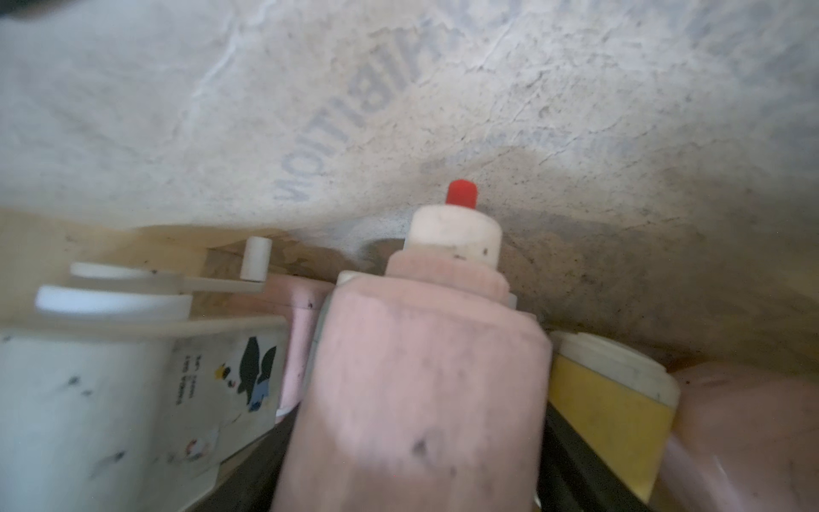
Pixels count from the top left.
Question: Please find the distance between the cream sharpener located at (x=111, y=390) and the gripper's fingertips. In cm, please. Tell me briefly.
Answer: Close to 8.3 centimeters.

